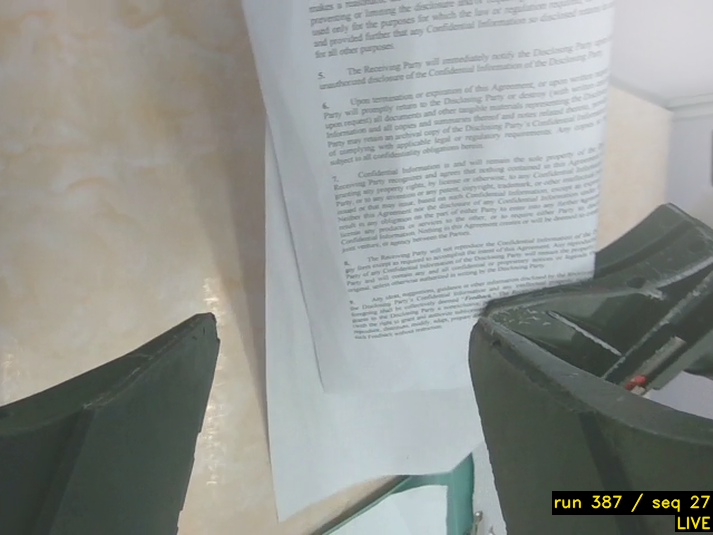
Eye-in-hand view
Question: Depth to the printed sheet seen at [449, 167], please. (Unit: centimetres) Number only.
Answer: 22.9

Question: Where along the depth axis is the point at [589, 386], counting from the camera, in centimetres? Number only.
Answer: 9.3

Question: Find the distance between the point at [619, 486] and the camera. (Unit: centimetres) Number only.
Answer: 6.9

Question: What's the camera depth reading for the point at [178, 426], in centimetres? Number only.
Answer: 11.5

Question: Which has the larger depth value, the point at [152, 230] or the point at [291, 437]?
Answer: point at [291, 437]

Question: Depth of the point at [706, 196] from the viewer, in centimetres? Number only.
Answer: 27.8

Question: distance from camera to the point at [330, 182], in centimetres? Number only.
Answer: 22.9

